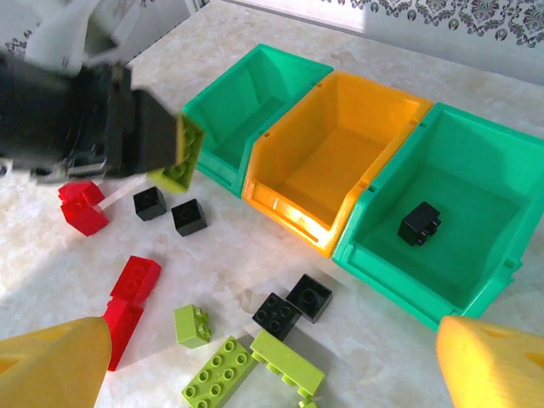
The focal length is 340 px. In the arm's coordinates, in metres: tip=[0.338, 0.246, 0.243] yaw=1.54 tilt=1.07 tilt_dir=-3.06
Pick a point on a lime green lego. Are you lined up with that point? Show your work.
Lime green lego: pixel (231, 365)
Spot straight below the gripper: (327, 404)
Error right in the picture ~ -0.080 m
Error up in the picture ~ 0.030 m
Picture right, in the arm's axes = (cos(yaw), sin(yaw)) = (cos(1.54), sin(1.54)) = (0.031, 1.000)
Picture up, in the arm's axes = (-sin(yaw), cos(yaw)) = (-1.000, 0.031)
Move = error right * picture right + error up * picture up = -0.080 * (0.031, 1.000) + 0.030 * (-1.000, 0.031) = (-0.032, -0.079) m
Target = tip + move = (0.338, 0.246) + (-0.032, -0.079) = (0.306, 0.167) m
Length of the move = sqrt((-0.032)**2 + (-0.079)**2) = 0.085 m
Lined up (within 0.02 m)? 0.085 >= 0.02, so no
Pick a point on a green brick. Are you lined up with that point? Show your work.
Green brick: pixel (193, 333)
Spot straight below the gripper: (327, 404)
Error right in the picture ~ -0.114 m
Error up in the picture ~ 0.055 m
Picture right, in the arm's axes = (cos(yaw), sin(yaw)) = (cos(1.54), sin(1.54)) = (0.031, 1.000)
Picture up, in the arm's axes = (-sin(yaw), cos(yaw)) = (-1.000, 0.031)
Move = error right * picture right + error up * picture up = -0.114 * (0.031, 1.000) + 0.055 * (-1.000, 0.031) = (-0.059, -0.112) m
Target = tip + move = (0.338, 0.246) + (-0.059, -0.112) = (0.279, 0.134) m
Length of the move = sqrt((-0.059)**2 + (-0.112)**2) = 0.127 m
Lined up (within 0.02 m)? 0.127 >= 0.02, so no
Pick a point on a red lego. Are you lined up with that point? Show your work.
Red lego: pixel (137, 280)
Spot straight below the gripper: (327, 404)
Error right in the picture ~ -0.187 m
Error up in the picture ~ 0.113 m
Picture right, in the arm's axes = (cos(yaw), sin(yaw)) = (cos(1.54), sin(1.54)) = (0.031, 1.000)
Picture up, in the arm's axes = (-sin(yaw), cos(yaw)) = (-1.000, 0.031)
Move = error right * picture right + error up * picture up = -0.187 * (0.031, 1.000) + 0.113 * (-1.000, 0.031) = (-0.119, -0.183) m
Target = tip + move = (0.338, 0.246) + (-0.119, -0.183) = (0.219, 0.063) m
Length of the move = sqrt((-0.119)**2 + (-0.183)**2) = 0.218 m
Lined up (within 0.02 m)? 0.218 >= 0.02, so no
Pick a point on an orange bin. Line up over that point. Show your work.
Orange bin: pixel (314, 161)
Spot straight below the gripper: (327, 404)
Error right in the picture ~ 0.010 m (as if seen from straight overhead; perspective puts the point's pixel left of the landing spot)
Error up in the picture ~ 0.257 m
Picture right, in the arm's axes = (cos(yaw), sin(yaw)) = (cos(1.54), sin(1.54)) = (0.031, 1.000)
Picture up, in the arm's axes = (-sin(yaw), cos(yaw)) = (-1.000, 0.031)
Move = error right * picture right + error up * picture up = 0.010 * (0.031, 1.000) + 0.257 * (-1.000, 0.031) = (-0.257, 0.018) m
Target = tip + move = (0.338, 0.246) + (-0.257, 0.018) = (0.081, 0.264) m
Length of the move = sqrt((-0.257)**2 + 0.018**2) = 0.258 m
Already lined up (within 0.02 m)? 0.258 >= 0.02, so no
